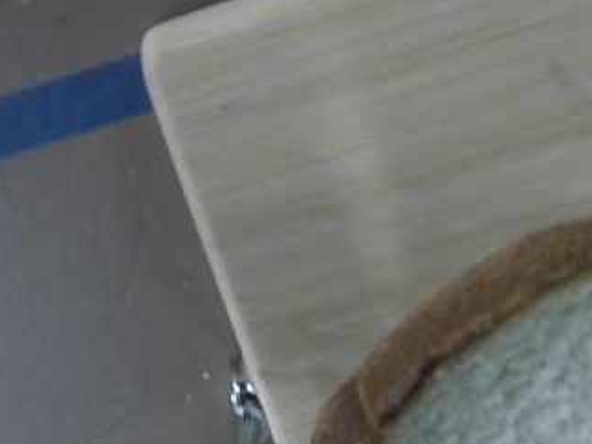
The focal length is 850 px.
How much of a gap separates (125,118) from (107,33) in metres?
0.01

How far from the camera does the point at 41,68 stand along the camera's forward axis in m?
0.14

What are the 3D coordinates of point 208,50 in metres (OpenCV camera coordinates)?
(-0.014, -0.027, 0.132)

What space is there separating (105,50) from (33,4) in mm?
13

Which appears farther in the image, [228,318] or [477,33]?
[228,318]

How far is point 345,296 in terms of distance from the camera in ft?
0.49

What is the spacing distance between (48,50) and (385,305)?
0.07 meters

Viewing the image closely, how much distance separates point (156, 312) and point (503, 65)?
77 millimetres

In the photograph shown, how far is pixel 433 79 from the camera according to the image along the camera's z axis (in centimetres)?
13.7

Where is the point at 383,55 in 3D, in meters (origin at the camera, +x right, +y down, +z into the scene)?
(0.014, -0.026, 0.135)

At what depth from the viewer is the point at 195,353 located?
0.541 ft

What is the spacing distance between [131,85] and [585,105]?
7.7 centimetres

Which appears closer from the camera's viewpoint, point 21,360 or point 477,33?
point 477,33

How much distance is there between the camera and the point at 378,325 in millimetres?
151

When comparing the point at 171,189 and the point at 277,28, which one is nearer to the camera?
the point at 277,28

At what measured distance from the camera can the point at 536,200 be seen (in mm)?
146

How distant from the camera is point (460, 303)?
14.6 cm

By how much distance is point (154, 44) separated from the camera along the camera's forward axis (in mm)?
135

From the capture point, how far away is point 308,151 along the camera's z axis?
13.9 centimetres

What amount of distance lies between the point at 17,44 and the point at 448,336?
0.283 ft

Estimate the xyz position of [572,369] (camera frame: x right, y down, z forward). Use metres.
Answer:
(0.046, 0.025, 0.142)
